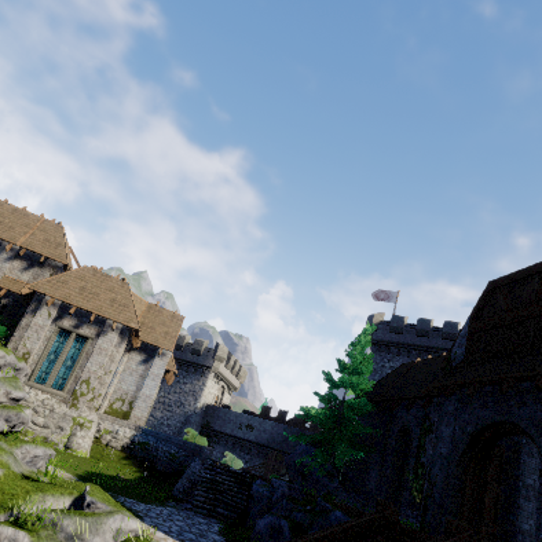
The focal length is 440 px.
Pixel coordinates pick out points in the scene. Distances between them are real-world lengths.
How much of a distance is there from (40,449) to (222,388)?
4412 centimetres

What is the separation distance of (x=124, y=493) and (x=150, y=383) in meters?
13.3

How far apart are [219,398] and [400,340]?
80.7ft

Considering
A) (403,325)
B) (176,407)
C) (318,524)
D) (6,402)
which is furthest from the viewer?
(176,407)

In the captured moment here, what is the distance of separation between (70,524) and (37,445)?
3965 mm

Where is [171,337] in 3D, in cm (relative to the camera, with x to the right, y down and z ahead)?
(-720, 490, 3142)

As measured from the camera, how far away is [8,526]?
8.87 meters

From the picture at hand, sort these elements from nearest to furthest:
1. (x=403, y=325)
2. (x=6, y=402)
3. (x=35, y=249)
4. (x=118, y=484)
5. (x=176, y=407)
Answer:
(x=118, y=484)
(x=6, y=402)
(x=35, y=249)
(x=403, y=325)
(x=176, y=407)

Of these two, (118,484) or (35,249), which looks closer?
(118,484)

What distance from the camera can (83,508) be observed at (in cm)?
1038

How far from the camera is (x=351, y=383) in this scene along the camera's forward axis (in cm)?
2331

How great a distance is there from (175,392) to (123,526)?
136 ft

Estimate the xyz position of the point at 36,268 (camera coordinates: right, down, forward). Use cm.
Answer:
(-1595, -4, 2993)

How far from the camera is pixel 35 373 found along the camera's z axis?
82.8 feet

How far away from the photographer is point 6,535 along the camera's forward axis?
8.74m

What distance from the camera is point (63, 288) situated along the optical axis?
27328mm

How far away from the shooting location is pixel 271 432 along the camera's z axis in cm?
4640

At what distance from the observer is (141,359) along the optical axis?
30158 millimetres

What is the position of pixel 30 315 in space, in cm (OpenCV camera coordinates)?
(-1434, 275, 2614)

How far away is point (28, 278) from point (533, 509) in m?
30.4

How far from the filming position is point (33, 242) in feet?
99.6

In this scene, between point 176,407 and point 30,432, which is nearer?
point 30,432

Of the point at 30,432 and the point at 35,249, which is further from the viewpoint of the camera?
the point at 35,249
